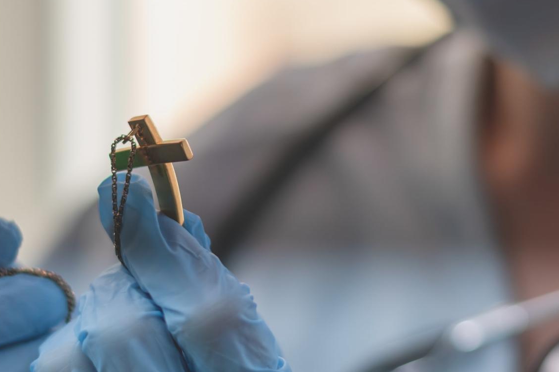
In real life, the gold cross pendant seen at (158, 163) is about four centimetres long.
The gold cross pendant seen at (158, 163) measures two centimetres across.
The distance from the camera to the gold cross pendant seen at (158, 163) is twenty-nine centimetres.
